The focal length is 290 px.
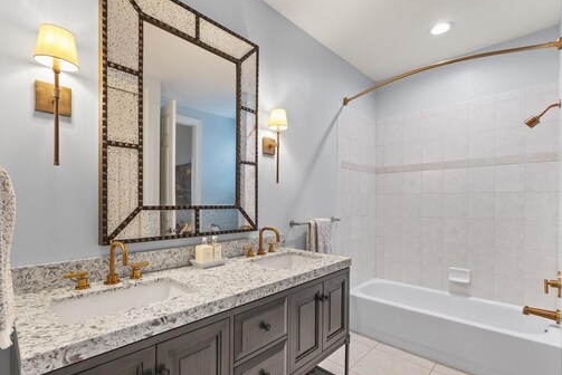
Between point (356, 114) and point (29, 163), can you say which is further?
point (356, 114)

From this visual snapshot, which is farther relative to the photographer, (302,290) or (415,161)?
(415,161)

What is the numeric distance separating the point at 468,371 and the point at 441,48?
2.77 meters

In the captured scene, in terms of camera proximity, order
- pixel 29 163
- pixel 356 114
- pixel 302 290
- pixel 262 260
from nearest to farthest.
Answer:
pixel 29 163
pixel 302 290
pixel 262 260
pixel 356 114

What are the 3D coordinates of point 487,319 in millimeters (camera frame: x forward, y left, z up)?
(2608, -1860, -1205)

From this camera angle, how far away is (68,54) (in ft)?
3.63

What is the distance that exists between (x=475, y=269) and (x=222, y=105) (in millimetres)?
2748

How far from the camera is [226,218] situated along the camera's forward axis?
5.94 ft

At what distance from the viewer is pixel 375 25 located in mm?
2462

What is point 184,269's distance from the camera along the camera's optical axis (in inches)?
57.8

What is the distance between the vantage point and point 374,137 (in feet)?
11.5

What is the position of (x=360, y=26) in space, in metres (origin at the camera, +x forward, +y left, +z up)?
(2.47, -0.64, 1.31)

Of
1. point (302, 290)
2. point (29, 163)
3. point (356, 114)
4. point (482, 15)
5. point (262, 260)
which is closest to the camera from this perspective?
point (29, 163)

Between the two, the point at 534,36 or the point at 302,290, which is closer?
the point at 302,290

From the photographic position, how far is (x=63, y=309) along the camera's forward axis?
1.00m

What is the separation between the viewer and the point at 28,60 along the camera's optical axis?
1.12 m

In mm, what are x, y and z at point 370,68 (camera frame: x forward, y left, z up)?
(3206, -946, 1262)

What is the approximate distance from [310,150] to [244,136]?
0.78 m

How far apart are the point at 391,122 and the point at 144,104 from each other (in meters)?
2.80

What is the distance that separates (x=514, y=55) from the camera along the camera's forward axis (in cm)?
271

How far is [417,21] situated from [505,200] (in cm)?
174

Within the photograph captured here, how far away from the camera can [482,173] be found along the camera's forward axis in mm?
2811

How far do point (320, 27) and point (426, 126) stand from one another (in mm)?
1563
